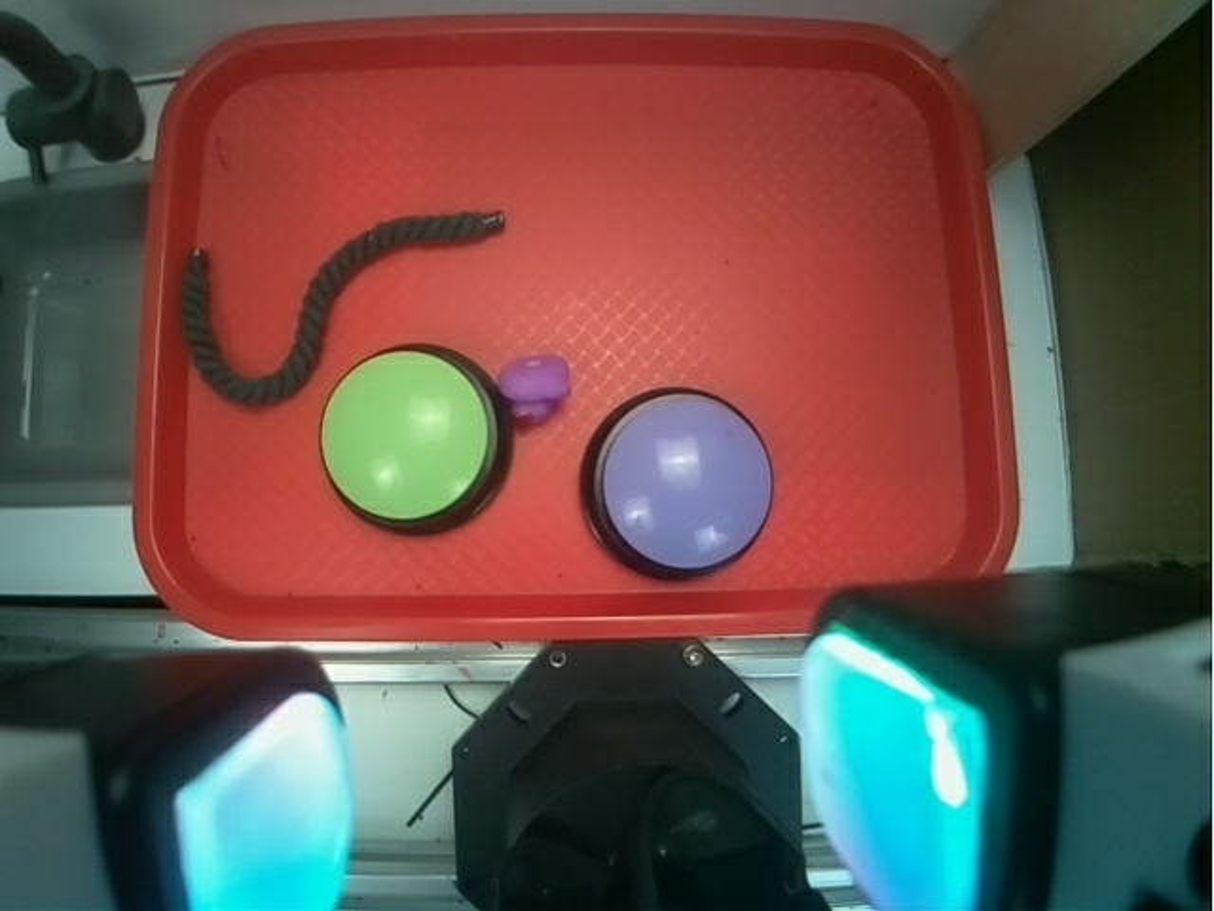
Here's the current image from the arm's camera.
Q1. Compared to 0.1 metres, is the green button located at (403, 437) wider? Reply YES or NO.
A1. NO

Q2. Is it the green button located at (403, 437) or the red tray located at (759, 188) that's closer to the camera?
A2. The green button

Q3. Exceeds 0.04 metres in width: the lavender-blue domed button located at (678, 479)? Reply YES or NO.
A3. YES

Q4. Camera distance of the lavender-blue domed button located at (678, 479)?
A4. 0.269 metres

